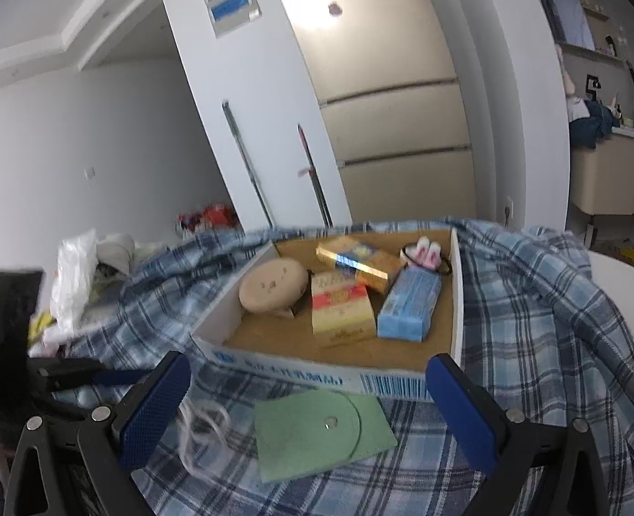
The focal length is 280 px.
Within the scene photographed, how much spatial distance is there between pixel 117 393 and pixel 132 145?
2.972m

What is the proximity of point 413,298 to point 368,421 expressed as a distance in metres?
0.112

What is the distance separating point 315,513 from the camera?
12.2cm

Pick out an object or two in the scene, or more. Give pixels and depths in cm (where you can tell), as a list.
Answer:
- flat green felt pouch (320, 434): 17.2 cm
- shallow white cardboard tray (454, 297)

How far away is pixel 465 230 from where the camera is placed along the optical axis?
0.299 metres

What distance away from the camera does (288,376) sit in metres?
0.217

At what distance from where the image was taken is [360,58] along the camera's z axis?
803 millimetres

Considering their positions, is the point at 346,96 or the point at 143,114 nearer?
the point at 346,96

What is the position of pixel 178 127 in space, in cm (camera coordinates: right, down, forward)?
(-165.8, -161.3, 285.0)

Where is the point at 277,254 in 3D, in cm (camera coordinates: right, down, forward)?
(-5.6, -0.6, 39.6)

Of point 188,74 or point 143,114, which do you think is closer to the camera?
point 188,74

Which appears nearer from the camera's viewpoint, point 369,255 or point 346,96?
point 369,255

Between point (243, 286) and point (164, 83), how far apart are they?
3.604 meters

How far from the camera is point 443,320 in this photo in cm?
23.5

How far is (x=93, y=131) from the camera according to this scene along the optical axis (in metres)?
1.846

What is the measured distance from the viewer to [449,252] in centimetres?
29.8

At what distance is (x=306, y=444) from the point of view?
0.167 m

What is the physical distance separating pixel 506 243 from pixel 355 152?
85.9 cm
